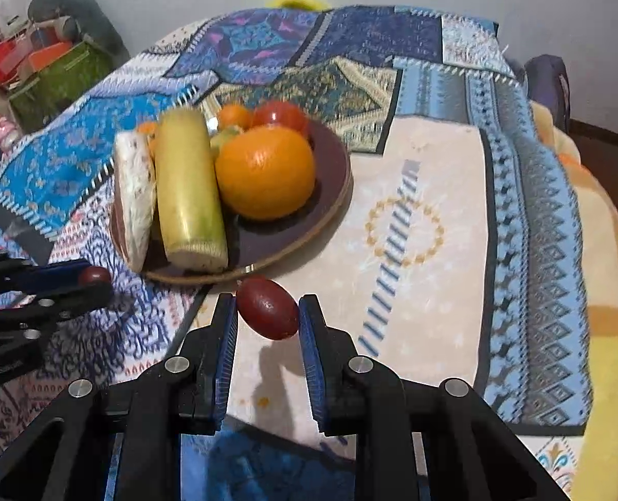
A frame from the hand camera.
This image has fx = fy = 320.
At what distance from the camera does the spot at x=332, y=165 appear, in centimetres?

About 22.4 cm from the camera.

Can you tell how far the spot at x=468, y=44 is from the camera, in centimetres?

The depth is 34.3 cm.

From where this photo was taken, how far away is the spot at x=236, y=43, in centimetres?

Estimated at 41.4 cm.

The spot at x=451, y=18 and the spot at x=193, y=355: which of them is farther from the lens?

The spot at x=451, y=18 sits farther back.

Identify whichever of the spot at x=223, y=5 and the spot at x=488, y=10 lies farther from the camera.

The spot at x=223, y=5, it's more distant.

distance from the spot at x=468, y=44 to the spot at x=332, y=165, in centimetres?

roughly 33.7 cm

